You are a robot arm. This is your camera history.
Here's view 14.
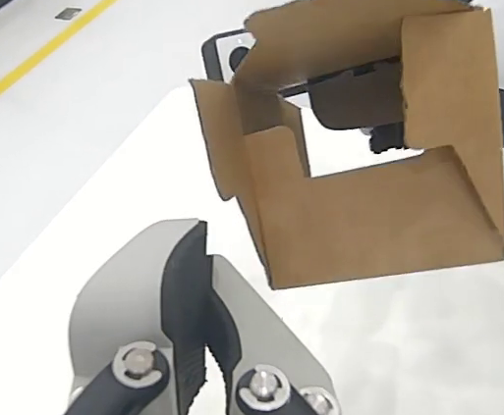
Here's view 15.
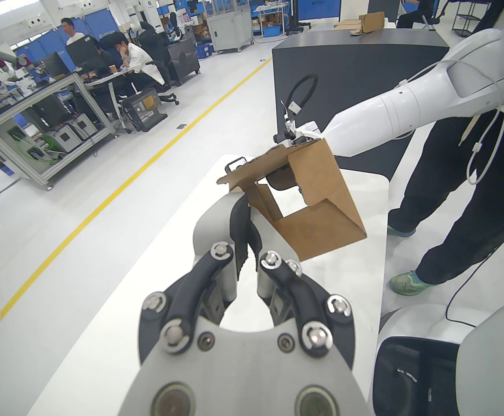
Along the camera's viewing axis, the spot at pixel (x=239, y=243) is 11 cm out.
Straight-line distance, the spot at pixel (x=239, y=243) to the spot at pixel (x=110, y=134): 365 cm.
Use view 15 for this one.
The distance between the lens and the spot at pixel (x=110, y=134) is 284 cm.
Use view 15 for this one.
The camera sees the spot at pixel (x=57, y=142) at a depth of 216 cm.
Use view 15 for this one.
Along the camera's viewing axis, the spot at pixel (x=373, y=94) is 84 cm out.
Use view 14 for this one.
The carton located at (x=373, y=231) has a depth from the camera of 17 cm.
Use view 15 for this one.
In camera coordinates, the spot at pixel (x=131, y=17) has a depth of 306 cm.
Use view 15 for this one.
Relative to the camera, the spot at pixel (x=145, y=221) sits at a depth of 154 cm.
